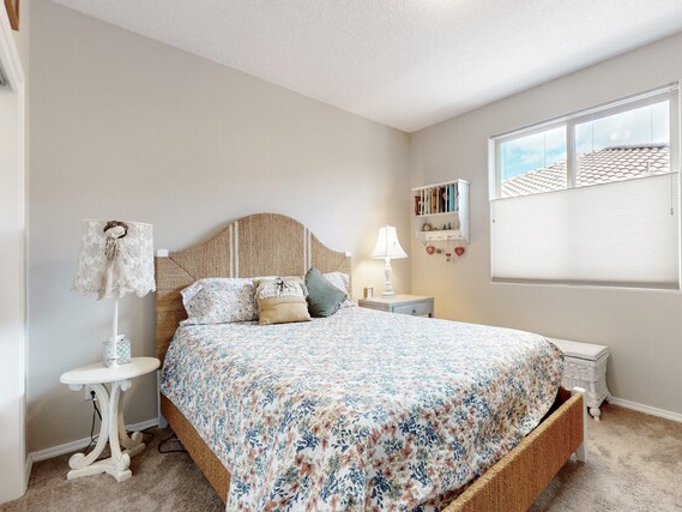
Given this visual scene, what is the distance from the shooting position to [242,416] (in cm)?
132

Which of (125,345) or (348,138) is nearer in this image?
(125,345)

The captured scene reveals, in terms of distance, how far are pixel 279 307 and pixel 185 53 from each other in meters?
2.01

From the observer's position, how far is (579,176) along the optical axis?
294cm

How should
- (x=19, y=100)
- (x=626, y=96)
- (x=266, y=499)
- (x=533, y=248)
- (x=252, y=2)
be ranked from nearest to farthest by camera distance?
(x=266, y=499) → (x=19, y=100) → (x=252, y=2) → (x=626, y=96) → (x=533, y=248)

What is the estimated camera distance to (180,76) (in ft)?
8.62

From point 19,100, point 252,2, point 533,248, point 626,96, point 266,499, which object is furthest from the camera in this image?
point 533,248

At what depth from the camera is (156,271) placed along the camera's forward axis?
2.44m

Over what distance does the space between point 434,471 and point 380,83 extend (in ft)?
9.71

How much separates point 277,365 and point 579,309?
2.61 m

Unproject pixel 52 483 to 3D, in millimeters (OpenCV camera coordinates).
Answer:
(-1470, 1160, 1833)

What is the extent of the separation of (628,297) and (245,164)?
315 centimetres

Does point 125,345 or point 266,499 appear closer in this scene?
point 266,499

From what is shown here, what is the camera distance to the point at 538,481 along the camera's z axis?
1466mm

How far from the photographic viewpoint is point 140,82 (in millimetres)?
2468

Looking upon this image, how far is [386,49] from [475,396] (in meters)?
2.42

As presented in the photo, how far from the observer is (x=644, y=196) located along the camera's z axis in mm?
2552

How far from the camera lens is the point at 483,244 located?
11.6ft

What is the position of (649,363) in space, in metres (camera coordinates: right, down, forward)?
(2.24, 0.78, 2.53)

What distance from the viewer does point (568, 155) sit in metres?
3.01

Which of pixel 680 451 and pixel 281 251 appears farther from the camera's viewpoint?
pixel 281 251

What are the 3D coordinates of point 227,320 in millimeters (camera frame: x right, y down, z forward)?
(-759, 432, 2382)

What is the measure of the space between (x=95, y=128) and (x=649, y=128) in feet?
12.7
